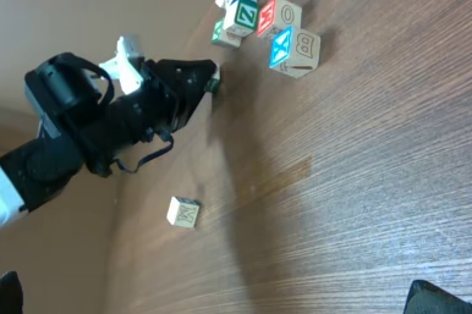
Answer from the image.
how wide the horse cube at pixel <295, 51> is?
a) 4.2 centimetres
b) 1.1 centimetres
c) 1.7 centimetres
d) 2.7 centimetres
a) 4.2 centimetres
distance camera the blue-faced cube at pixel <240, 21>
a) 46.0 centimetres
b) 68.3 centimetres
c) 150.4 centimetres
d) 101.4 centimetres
a) 46.0 centimetres
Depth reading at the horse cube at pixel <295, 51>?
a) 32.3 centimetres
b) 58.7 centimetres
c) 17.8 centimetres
a) 32.3 centimetres
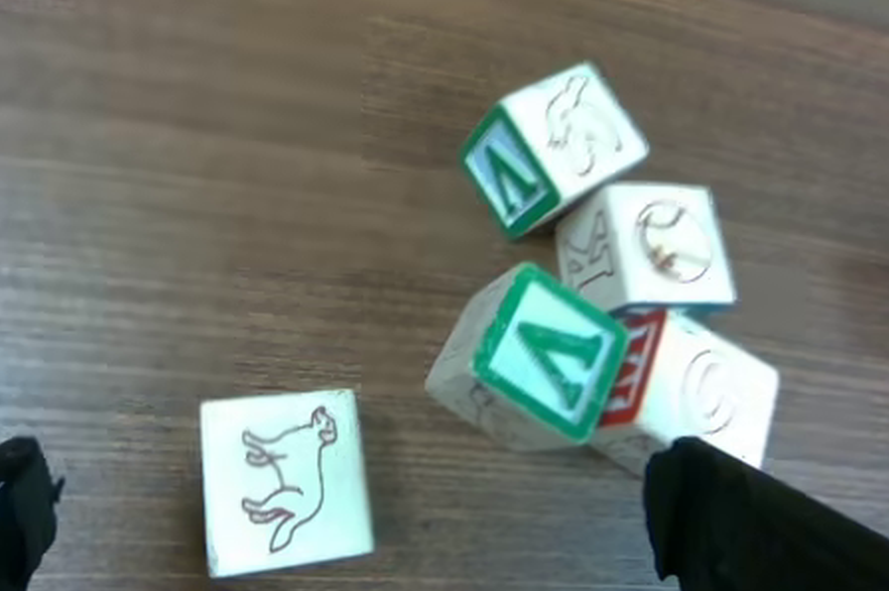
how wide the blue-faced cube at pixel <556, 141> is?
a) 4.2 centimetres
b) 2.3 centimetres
a) 4.2 centimetres
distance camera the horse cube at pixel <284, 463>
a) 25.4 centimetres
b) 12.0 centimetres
b) 12.0 centimetres
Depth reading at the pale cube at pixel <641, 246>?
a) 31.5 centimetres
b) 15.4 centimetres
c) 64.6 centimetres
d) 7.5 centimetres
b) 15.4 centimetres
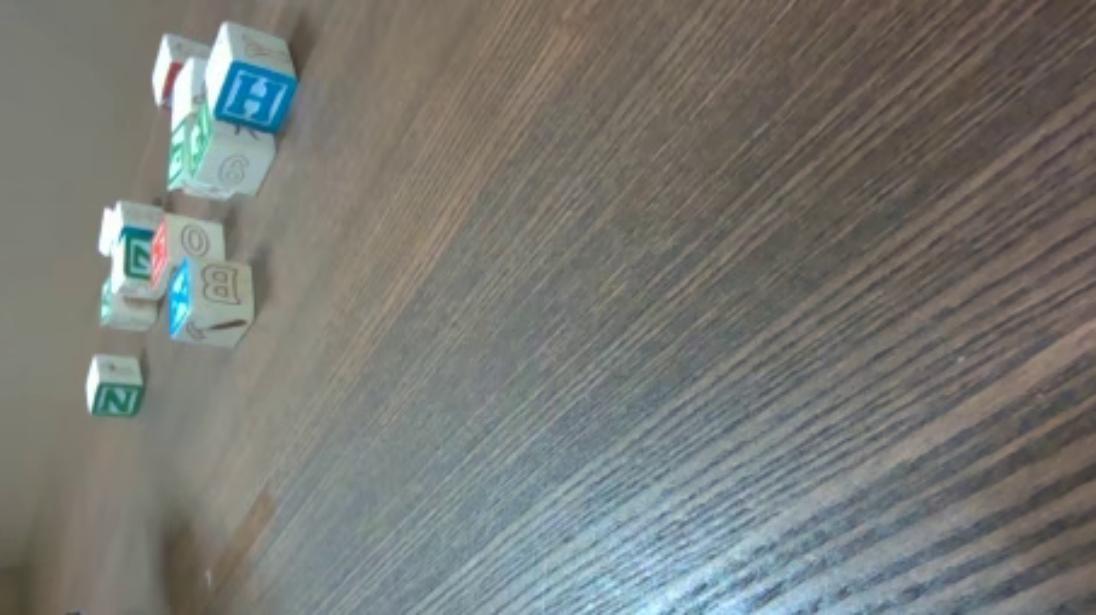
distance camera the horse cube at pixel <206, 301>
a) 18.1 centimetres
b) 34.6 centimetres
b) 34.6 centimetres
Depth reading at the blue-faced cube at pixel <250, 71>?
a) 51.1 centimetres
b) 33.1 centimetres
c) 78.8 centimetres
b) 33.1 centimetres
